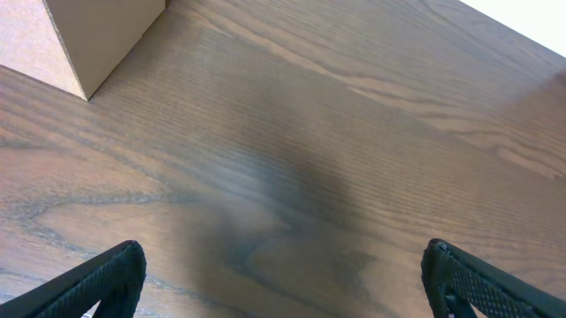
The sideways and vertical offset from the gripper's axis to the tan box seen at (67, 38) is 13.4 cm to the left and 6.5 cm up.
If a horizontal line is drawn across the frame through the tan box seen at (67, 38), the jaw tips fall below it.
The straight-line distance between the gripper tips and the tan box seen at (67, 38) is 19.2 cm.
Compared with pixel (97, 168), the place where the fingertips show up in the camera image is lower.
